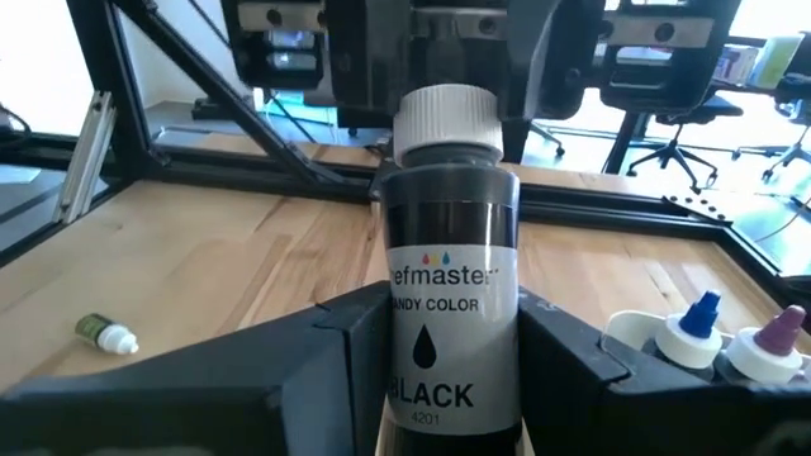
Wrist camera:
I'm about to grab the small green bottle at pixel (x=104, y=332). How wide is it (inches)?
I'd estimate 0.8 in.
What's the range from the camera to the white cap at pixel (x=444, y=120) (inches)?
Approximately 3.6 in.
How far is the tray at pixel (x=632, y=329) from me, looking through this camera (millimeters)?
Around 252 mm.
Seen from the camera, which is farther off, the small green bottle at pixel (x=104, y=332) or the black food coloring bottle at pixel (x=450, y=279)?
The small green bottle is deeper.
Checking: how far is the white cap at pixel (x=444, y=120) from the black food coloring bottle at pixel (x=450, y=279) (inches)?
I get 1.4 in.
